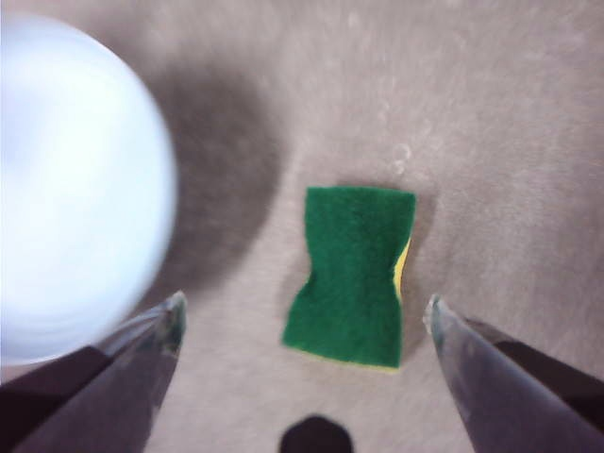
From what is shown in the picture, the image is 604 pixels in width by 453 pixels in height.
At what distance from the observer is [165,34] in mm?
375

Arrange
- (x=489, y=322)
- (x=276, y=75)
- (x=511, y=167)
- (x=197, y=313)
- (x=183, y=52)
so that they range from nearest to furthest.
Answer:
1. (x=489, y=322)
2. (x=511, y=167)
3. (x=197, y=313)
4. (x=276, y=75)
5. (x=183, y=52)

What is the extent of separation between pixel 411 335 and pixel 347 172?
0.12 metres

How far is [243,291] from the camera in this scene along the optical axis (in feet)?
0.95

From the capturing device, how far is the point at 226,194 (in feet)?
1.02

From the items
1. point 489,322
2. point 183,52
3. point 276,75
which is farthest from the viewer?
point 183,52

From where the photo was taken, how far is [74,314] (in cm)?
29.5

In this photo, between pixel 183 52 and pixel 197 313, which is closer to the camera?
pixel 197 313

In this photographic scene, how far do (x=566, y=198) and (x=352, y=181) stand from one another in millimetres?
129

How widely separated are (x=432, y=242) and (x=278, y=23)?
219 mm

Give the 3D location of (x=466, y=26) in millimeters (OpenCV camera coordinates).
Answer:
(111, -140, 301)

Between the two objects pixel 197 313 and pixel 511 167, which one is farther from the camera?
pixel 197 313

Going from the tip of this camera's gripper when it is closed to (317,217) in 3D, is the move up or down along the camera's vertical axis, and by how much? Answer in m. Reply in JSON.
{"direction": "up", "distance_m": 0.031}

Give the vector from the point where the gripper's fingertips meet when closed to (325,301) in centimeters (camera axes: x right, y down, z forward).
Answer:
(0.9, 1.8, 11.1)

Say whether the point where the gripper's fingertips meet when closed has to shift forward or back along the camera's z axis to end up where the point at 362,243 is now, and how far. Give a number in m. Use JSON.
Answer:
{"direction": "forward", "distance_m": 0.111}

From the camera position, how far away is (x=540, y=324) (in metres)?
0.24

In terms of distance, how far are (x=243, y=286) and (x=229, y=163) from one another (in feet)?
0.31

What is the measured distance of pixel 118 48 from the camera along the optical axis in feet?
1.25

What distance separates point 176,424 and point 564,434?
253 millimetres

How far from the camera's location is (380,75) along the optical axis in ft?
1.01

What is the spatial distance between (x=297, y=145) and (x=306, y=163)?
0.64 inches

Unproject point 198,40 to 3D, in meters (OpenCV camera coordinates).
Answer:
(-0.094, -0.157, 0.363)

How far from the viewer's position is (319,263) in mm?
253

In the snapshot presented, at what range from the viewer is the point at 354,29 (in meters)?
0.33

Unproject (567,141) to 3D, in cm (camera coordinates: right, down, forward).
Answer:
(15.7, -5.1, 26.0)

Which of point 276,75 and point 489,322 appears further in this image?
point 276,75

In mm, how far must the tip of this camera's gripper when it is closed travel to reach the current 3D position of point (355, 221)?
119
